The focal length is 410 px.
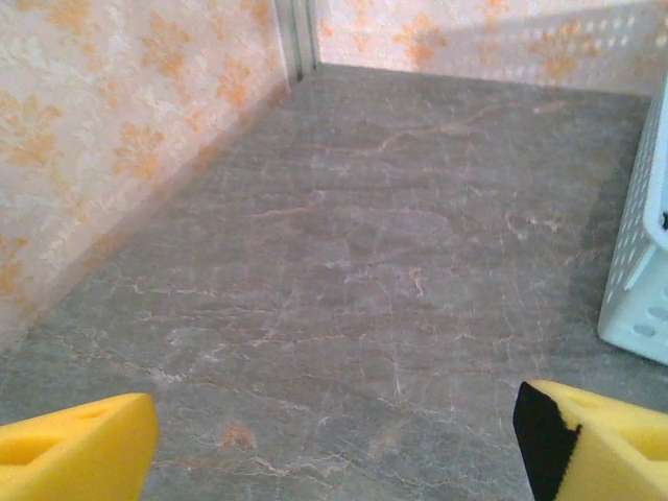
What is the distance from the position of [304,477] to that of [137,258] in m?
0.204

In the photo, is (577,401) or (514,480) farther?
(514,480)

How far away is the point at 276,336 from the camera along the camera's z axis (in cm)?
24.8

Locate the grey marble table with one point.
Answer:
(365, 240)

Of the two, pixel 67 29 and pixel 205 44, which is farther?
pixel 205 44

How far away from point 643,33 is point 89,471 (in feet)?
1.624

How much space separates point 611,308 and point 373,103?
1.015 feet

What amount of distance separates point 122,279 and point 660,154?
0.331 metres

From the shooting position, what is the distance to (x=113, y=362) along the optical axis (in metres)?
0.247

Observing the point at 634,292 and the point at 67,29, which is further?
the point at 67,29

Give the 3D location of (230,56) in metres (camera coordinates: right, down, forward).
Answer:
(-0.102, -0.201, 0.421)

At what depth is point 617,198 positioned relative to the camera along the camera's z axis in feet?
0.979

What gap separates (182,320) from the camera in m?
0.263

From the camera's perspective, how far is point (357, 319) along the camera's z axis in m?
0.250

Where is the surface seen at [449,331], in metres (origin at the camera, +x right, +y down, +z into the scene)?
(0.070, 0.046, 0.238)

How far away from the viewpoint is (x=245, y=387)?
8.95 inches

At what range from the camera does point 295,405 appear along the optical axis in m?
0.217

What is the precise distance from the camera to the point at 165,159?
382mm

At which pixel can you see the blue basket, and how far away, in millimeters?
(642,262), 177 millimeters
